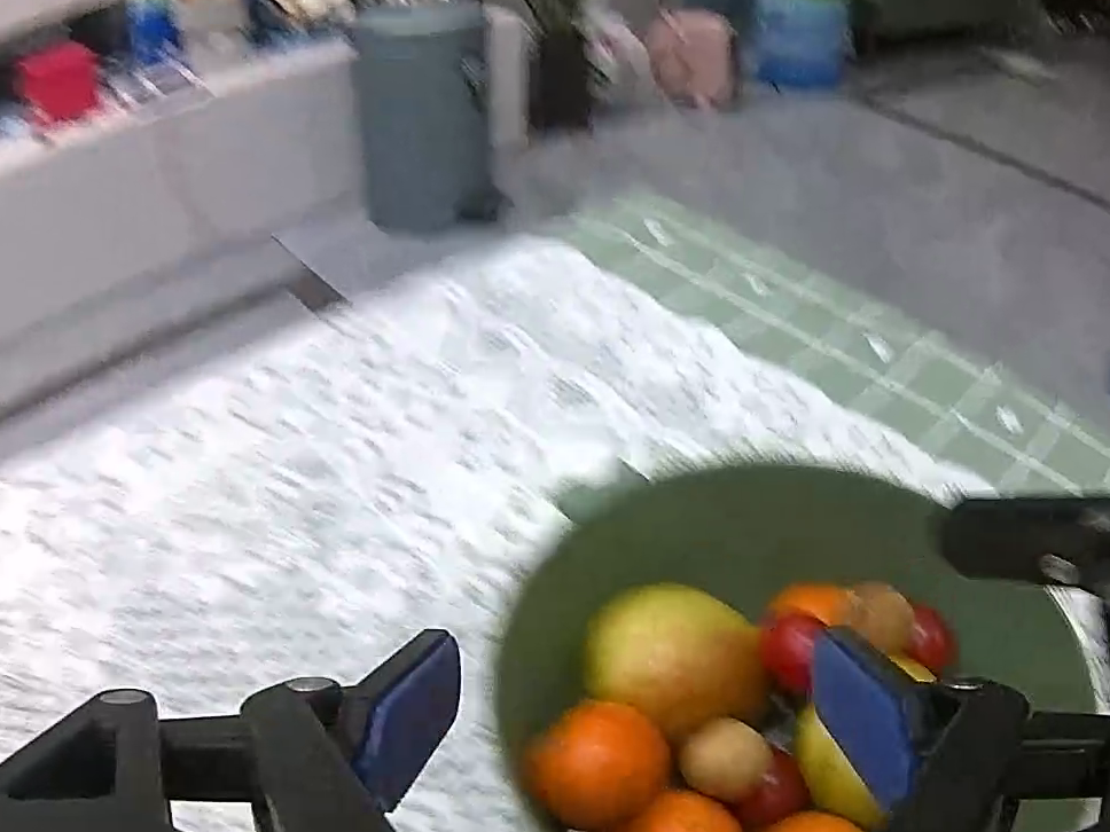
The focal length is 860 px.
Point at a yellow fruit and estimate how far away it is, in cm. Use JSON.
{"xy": [665, 650], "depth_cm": 28.3}
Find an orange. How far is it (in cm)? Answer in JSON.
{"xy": [595, 769], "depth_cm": 24.6}
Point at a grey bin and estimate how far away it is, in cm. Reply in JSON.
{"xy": [423, 71], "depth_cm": 130.0}
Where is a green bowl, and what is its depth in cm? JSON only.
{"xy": [729, 532], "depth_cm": 33.0}
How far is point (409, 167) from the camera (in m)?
1.425
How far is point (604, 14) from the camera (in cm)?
188.1
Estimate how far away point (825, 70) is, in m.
2.224
